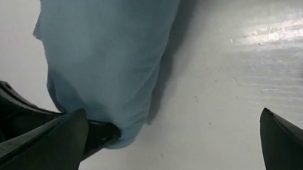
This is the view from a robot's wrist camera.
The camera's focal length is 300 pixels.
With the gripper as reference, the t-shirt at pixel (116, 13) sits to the left.
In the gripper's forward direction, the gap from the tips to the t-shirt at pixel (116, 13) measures 0.052 m.
